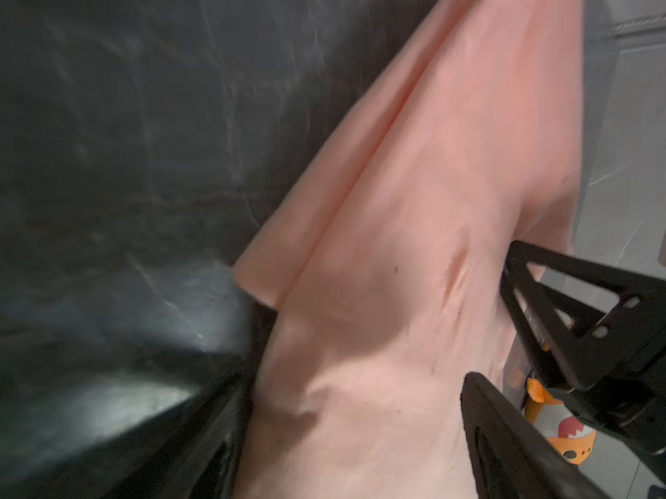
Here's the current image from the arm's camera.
The forward distance from the fingertips along the approach axis to the peach cloth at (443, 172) is 0.042 meters.
Getting the TCP in line with the peach cloth takes 0.033 meters to the right and 0.059 meters up.
